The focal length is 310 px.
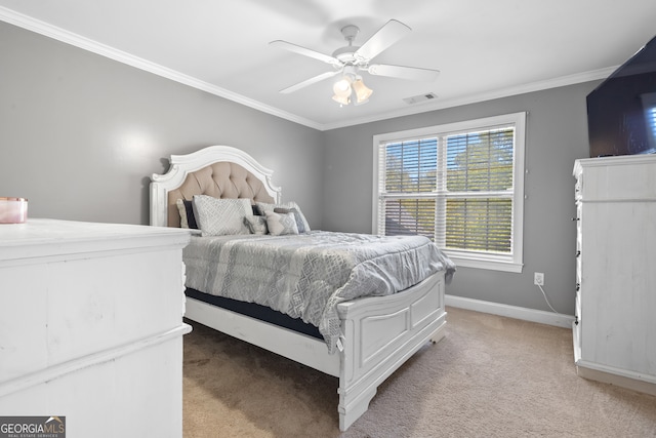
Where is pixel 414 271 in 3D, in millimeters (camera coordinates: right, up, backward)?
(585, -353, -2096)

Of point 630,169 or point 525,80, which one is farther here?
point 525,80

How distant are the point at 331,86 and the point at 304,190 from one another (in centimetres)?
156

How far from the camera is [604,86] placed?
2299 mm

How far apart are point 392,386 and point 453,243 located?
2.10 m

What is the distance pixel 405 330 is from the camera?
6.61 ft

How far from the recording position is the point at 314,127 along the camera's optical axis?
174 inches

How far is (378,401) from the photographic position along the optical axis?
67.2 inches

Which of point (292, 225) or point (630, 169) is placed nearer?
point (630, 169)

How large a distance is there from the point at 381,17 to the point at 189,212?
2128 millimetres

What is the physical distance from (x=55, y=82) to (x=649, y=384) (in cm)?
426

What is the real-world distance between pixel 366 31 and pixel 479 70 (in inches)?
47.5

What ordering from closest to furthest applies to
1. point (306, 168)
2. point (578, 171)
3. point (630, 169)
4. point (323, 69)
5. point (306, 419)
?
point (306, 419) < point (630, 169) < point (578, 171) < point (323, 69) < point (306, 168)

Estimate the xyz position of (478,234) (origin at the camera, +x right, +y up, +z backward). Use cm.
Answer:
(163, -17, -338)

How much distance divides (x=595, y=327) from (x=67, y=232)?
2657 mm

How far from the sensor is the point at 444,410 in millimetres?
1639

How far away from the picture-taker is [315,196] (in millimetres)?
4457

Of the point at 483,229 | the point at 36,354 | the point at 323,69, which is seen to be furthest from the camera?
the point at 483,229

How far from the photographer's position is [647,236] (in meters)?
1.81

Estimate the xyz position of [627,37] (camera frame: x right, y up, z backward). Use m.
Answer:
(2.12, 1.28, -2.20)

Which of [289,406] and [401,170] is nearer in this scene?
[289,406]

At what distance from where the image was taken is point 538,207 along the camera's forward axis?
3.02m

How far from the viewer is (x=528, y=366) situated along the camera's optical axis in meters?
2.13
